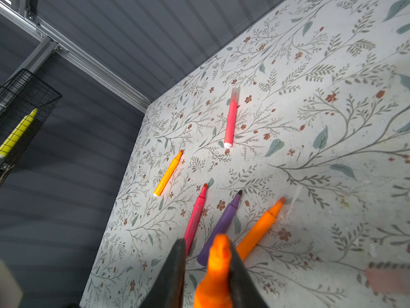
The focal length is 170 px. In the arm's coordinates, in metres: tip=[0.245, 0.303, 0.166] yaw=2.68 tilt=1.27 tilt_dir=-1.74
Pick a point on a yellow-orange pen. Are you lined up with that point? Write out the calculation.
Yellow-orange pen: pixel (167, 174)
Spot straight below the gripper: (298, 272)
Error right in the image ≈ -0.232 m
Error up in the image ≈ 0.199 m
Image right, in the arm's axes = (cos(yaw), sin(yaw)) = (cos(2.68), sin(2.68)) = (-0.895, 0.445)
Image up, in the arm's axes = (-sin(yaw), cos(yaw)) = (-0.445, -0.895)
Move = error right · image right + error up · image up = -0.232 · (-0.895, 0.445) + 0.199 · (-0.445, -0.895) = (0.119, -0.281) m
New position = tip + move = (0.245, 0.303) + (0.119, -0.281) = (0.364, 0.022) m
Distance to move = √(0.119² + (-0.281)²) = 0.305 m
Lined up (within 0.02 m)? 0.305 ≥ 0.02, so no
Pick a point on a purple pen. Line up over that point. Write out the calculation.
Purple pen: pixel (222, 221)
Spot straight below the gripper: (298, 272)
Error right in the image ≈ -0.084 m
Error up in the image ≈ 0.064 m
Image right, in the arm's axes = (cos(yaw), sin(yaw)) = (cos(2.68), sin(2.68)) = (-0.895, 0.445)
Image up, in the arm's axes = (-sin(yaw), cos(yaw)) = (-0.445, -0.895)
Move = error right · image right + error up · image up = -0.084 · (-0.895, 0.445) + 0.064 · (-0.445, -0.895) = (0.047, -0.095) m
New position = tip + move = (0.245, 0.303) + (0.047, -0.095) = (0.292, 0.208) m
Distance to move = √(0.047² + (-0.095)²) = 0.106 m
Lined up before moving (within 0.02 m)? 0.106 ≥ 0.02, so no
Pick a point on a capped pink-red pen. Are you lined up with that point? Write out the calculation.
Capped pink-red pen: pixel (230, 120)
Spot straight below the gripper: (298, 272)
Error right in the image ≈ -0.041 m
Error up in the image ≈ 0.235 m
Image right, in the arm's axes = (cos(yaw), sin(yaw)) = (cos(2.68), sin(2.68)) = (-0.895, 0.445)
Image up, in the arm's axes = (-sin(yaw), cos(yaw)) = (-0.445, -0.895)
Move = error right · image right + error up · image up = -0.041 · (-0.895, 0.445) + 0.235 · (-0.445, -0.895) = (-0.068, -0.229) m
New position = tip + move = (0.245, 0.303) + (-0.068, -0.229) = (0.177, 0.074) m
Distance to move = √((-0.068)² + (-0.229)²) = 0.239 m
Lined up (within 0.02 m)? 0.239 ≥ 0.02, so no
